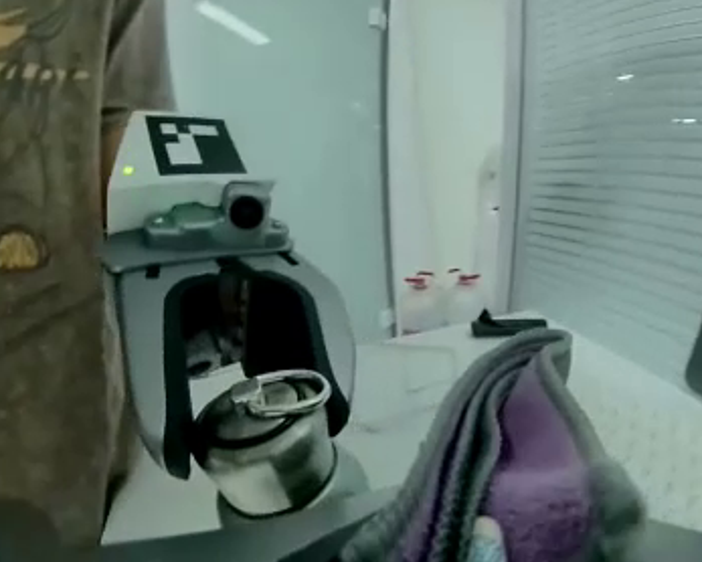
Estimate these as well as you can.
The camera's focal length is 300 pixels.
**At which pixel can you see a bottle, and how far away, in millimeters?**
<266, 441>, 95 mm

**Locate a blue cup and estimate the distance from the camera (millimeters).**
not in frame

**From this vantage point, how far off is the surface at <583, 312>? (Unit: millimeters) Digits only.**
377

